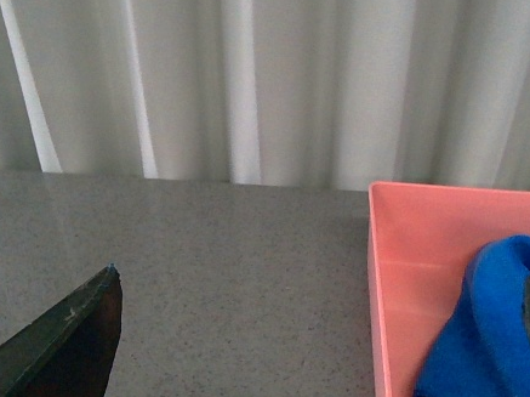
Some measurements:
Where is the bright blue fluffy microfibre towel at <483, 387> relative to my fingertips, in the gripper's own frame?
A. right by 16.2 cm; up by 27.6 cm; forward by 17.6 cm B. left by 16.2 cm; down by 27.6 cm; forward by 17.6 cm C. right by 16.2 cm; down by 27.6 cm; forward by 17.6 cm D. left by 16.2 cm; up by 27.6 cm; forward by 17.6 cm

C

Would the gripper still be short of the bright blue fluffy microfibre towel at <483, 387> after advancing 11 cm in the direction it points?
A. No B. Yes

B

